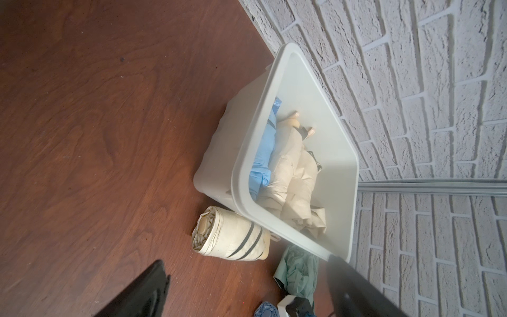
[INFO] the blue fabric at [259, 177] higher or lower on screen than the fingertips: Higher.
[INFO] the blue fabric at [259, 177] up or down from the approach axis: Down.
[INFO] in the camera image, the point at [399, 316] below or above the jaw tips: Below.
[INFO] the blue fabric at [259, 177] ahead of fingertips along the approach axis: 144mm.
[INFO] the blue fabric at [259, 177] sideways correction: 14mm to the right.
